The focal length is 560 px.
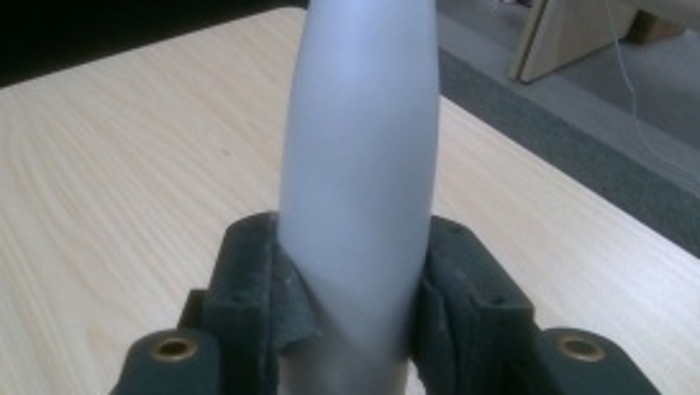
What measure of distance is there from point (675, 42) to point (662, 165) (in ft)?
2.49

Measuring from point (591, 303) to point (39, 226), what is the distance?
36.8cm

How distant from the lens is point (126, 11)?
0.58 metres

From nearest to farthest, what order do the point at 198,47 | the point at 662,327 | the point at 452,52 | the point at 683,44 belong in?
the point at 662,327, the point at 198,47, the point at 452,52, the point at 683,44

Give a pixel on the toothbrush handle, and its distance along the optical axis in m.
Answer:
(360,183), 0.083 m

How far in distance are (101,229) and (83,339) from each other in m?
0.09

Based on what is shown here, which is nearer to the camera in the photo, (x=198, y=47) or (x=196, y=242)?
(x=196, y=242)

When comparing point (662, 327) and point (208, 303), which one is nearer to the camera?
point (208, 303)

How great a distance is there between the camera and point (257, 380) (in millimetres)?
72

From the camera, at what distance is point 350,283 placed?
0.286ft

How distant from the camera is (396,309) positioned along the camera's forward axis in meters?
0.09

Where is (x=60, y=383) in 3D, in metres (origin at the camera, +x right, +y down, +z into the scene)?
(-0.157, 0.101, 0.283)

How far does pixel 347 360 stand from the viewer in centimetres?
9.1

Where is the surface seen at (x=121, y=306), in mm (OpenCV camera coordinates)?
(-139, 66, 324)

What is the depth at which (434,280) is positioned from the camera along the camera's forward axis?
3.59 inches

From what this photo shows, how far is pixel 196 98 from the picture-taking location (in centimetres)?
49.1

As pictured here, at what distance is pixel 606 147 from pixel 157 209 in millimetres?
1499

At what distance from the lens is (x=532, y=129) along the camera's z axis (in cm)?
165.1
